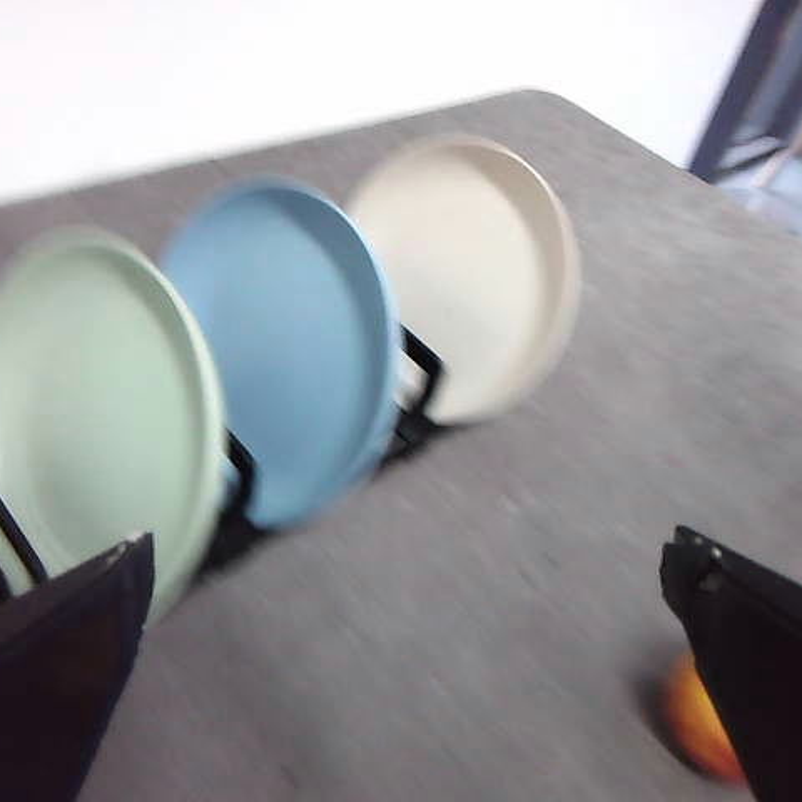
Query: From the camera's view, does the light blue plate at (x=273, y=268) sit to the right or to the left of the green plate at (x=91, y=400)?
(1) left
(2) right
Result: 2
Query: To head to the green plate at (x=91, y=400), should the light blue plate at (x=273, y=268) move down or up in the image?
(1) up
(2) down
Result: 2
